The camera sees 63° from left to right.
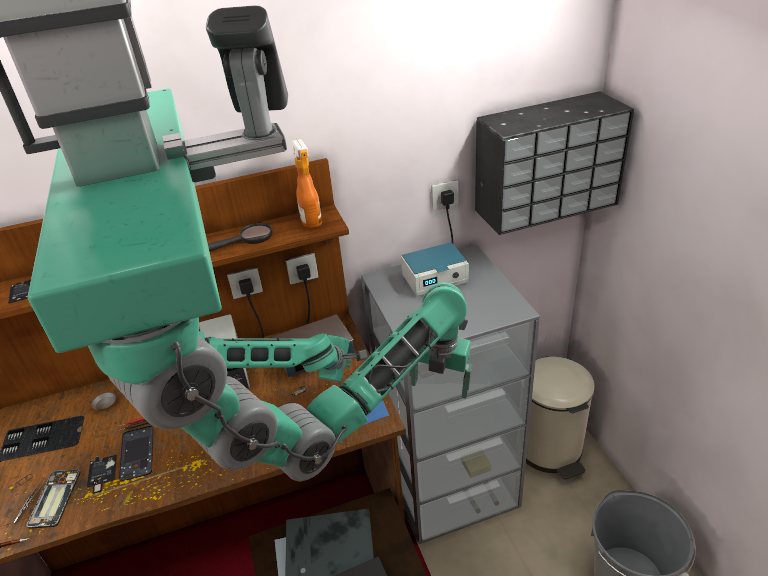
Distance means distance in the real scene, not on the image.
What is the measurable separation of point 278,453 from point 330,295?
3.110 feet

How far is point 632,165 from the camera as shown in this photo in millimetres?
1802

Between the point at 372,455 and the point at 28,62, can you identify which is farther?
the point at 372,455

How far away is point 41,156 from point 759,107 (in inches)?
62.97

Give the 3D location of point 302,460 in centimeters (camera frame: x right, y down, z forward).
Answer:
(-13.1, 27.7, 100.6)

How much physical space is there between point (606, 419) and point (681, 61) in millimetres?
1302

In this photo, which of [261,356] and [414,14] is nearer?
[261,356]

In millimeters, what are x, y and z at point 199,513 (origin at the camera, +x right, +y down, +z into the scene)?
(-659, 805, 2239)

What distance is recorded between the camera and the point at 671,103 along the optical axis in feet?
5.232

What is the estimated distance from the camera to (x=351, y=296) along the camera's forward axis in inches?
77.14

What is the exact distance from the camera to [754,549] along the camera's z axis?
1723mm

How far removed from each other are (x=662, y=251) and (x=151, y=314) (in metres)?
1.512

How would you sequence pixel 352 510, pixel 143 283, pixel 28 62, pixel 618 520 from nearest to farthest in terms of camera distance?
1. pixel 143 283
2. pixel 28 62
3. pixel 352 510
4. pixel 618 520

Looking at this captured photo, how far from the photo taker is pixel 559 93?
5.902 ft

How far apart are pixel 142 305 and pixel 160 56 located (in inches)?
36.83

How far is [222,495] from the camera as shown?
2.227m

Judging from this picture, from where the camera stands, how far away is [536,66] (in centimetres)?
172.7

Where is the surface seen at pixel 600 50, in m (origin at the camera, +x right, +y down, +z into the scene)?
(0.609, -0.669, 1.765)

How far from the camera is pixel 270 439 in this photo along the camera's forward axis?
92.6 cm

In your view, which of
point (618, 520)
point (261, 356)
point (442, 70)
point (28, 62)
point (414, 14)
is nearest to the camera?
point (28, 62)

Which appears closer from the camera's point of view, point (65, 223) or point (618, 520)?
point (65, 223)

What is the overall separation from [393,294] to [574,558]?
1.081 m

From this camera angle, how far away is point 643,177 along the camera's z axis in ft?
5.807
